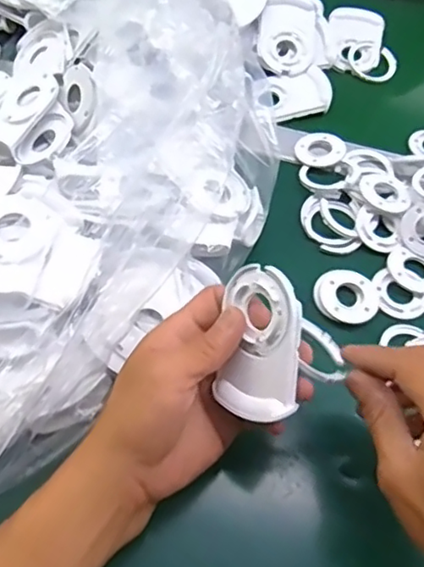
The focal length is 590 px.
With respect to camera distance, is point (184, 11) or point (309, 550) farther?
point (184, 11)

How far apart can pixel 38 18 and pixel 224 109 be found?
256 millimetres

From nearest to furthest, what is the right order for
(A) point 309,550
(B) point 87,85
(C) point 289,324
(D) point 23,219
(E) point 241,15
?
(C) point 289,324, (A) point 309,550, (D) point 23,219, (B) point 87,85, (E) point 241,15

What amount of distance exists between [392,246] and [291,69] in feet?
0.706

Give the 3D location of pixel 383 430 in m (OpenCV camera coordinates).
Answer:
(0.090, 0.077, 0.315)

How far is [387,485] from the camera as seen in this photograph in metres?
0.304

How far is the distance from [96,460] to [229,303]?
11.3 centimetres

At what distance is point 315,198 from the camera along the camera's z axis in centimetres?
49.4

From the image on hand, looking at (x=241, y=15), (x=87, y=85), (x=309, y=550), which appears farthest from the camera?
(x=241, y=15)

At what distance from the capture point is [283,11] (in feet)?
1.874

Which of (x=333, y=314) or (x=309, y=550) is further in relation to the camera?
(x=333, y=314)

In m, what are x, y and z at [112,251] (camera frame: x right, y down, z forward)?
(-0.068, -0.023, 0.408)

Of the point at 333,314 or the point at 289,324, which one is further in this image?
the point at 333,314

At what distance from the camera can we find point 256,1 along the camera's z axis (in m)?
0.561

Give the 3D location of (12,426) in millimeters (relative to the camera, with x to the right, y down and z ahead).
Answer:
(-124, 88, 374)

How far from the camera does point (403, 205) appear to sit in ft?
1.572

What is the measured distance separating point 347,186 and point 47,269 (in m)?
0.253

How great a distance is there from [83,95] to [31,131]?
5.2 cm

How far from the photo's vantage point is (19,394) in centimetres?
37.2

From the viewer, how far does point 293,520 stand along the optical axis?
379mm

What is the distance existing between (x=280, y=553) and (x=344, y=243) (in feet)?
0.765

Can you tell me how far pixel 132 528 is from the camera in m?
0.346

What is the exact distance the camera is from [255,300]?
1.148 feet
